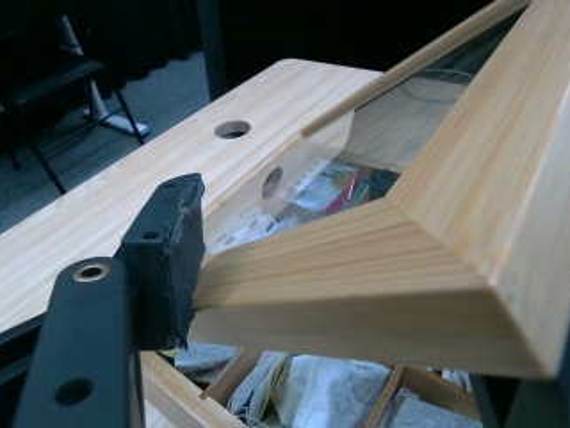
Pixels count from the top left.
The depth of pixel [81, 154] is 1.81 m.
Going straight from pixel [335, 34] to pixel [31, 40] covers 1.52 m.
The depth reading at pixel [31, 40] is 1.77 m.
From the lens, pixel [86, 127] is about 1.98 m away.
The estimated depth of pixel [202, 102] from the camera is 2.16 m.
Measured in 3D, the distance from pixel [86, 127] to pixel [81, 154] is 0.24 m.
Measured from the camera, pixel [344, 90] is 0.58 m away.
